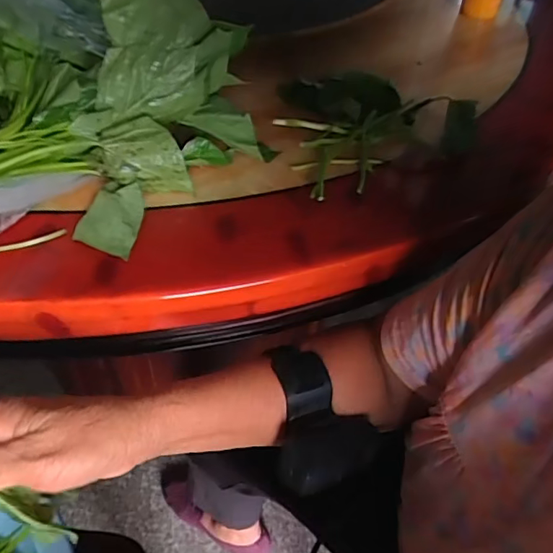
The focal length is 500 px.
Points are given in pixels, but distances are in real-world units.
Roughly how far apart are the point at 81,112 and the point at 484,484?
1.198 ft

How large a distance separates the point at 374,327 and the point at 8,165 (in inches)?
11.18

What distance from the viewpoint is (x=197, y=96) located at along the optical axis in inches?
15.08

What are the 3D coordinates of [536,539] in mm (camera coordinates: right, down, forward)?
(132, 133, 255)

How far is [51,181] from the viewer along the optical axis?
0.356 meters

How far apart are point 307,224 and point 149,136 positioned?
0.133 metres

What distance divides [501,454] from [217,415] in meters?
0.166

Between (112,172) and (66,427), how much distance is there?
0.624 feet

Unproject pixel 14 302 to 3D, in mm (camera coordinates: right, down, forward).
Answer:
(-165, 16, 318)

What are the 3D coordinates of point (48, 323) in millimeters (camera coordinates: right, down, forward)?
(-149, 30, 328)

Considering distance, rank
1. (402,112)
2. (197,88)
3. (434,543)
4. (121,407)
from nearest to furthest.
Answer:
(121,407), (434,543), (197,88), (402,112)

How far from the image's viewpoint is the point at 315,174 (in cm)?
42.1

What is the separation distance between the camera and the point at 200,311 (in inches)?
13.54

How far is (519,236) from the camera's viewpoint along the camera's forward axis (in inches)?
10.73

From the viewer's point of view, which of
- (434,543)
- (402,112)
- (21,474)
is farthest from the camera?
(402,112)

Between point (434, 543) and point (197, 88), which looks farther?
point (197, 88)

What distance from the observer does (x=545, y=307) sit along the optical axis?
0.247m

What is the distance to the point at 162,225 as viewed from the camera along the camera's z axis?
1.227ft

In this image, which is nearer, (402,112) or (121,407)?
(121,407)

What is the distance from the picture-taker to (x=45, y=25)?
39.4 centimetres

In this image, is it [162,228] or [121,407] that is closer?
[121,407]

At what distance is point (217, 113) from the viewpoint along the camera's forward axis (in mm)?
411

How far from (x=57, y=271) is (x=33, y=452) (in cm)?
12.6
